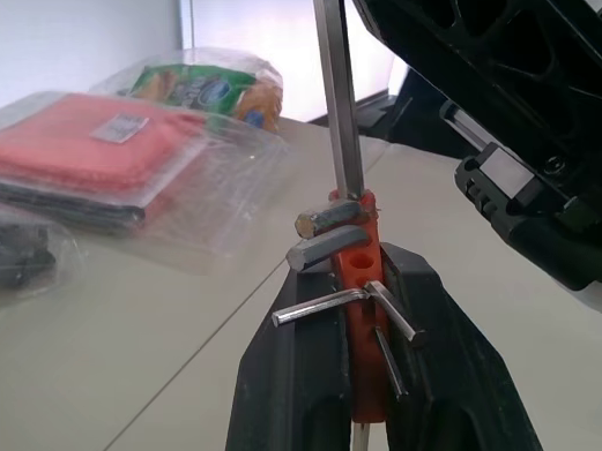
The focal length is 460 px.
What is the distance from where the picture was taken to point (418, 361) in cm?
6.0

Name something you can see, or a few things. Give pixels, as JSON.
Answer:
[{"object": "loose hex key", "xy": [336, 82]}]

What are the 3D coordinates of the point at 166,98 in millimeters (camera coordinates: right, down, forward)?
(-185, -177, 635)

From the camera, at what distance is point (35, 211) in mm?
414

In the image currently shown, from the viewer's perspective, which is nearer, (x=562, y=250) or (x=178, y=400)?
(x=562, y=250)

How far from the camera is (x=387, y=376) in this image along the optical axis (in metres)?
0.067

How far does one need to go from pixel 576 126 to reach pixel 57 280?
1.246 feet

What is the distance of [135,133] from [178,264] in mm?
156

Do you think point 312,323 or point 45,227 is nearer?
point 312,323

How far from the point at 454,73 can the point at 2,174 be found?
44.3 centimetres

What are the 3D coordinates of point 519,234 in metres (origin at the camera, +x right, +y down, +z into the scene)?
(0.047, 0.002, 0.096)

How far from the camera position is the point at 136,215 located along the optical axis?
1.303ft

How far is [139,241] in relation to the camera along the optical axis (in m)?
0.409

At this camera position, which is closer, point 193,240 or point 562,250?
point 562,250

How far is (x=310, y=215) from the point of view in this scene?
0.260ft

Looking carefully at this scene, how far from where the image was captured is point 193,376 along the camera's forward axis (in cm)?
29.5

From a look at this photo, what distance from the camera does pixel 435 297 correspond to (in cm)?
7.1

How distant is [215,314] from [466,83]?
0.302 meters
